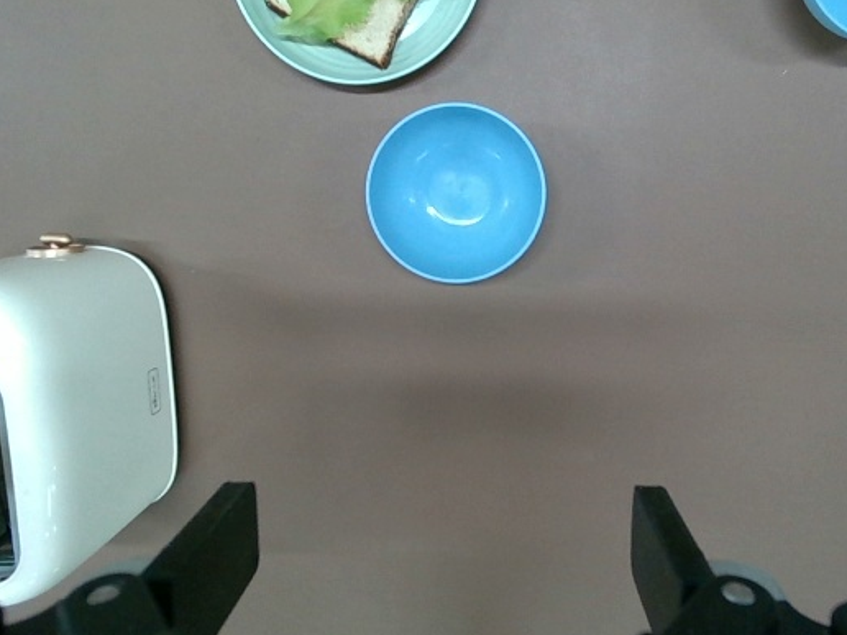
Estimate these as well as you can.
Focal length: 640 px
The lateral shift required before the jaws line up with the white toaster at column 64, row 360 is 27.1 centimetres to the left.
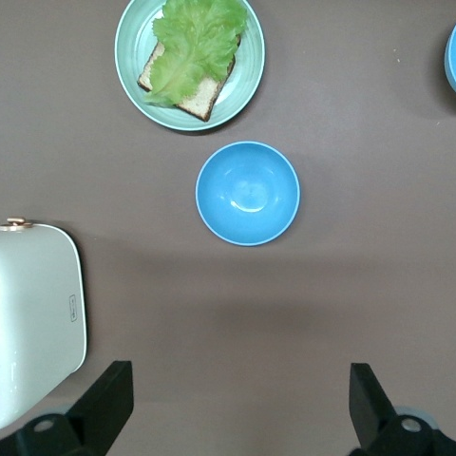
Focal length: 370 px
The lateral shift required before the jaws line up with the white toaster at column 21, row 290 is 27.1 centimetres to the left.
